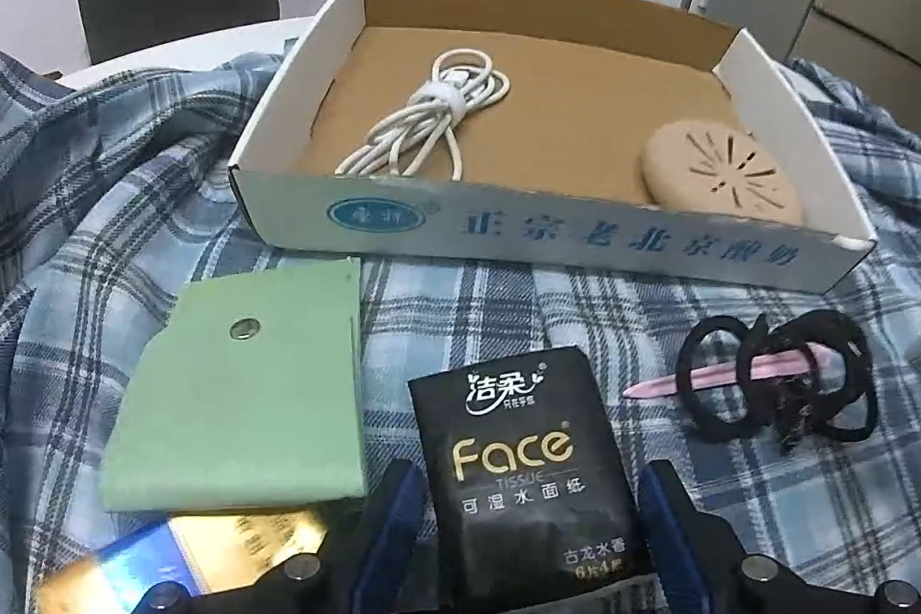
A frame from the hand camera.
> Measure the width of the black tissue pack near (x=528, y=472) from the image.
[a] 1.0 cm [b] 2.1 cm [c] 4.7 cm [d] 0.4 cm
[c]
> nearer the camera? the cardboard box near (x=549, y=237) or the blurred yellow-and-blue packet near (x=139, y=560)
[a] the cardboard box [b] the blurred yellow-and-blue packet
[b]
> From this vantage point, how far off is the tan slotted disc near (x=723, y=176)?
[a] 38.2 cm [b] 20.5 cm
[b]
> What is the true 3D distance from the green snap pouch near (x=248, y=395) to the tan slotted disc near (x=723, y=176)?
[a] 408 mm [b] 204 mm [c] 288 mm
[b]
